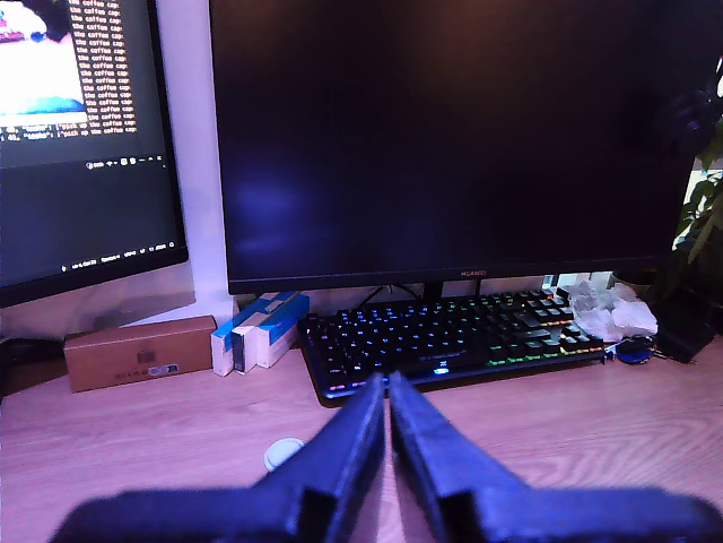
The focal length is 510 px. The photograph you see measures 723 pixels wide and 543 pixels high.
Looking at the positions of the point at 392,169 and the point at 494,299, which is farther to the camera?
the point at 494,299

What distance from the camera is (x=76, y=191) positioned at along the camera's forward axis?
463 mm

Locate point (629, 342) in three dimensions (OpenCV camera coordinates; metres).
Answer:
(0.332, 0.083, 0.643)

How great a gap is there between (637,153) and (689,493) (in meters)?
0.36

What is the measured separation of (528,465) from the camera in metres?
0.47

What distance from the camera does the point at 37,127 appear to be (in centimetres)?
42.4

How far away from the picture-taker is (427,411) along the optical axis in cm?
10.4

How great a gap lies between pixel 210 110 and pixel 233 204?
0.11 meters

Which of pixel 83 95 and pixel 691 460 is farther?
pixel 691 460

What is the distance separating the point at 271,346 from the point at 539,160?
0.36 metres

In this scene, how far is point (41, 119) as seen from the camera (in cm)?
42.5

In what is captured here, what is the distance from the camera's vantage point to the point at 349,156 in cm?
48.9

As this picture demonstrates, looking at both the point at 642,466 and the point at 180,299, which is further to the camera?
the point at 180,299

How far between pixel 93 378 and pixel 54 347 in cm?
7.9

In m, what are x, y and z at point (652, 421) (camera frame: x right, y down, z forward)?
(0.304, 0.154, 0.543)

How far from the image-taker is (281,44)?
0.43m

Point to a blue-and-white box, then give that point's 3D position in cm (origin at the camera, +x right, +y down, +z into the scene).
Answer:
(260, 330), at (-11.5, 6.0, 56.0)

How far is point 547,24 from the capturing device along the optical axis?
1.612 feet
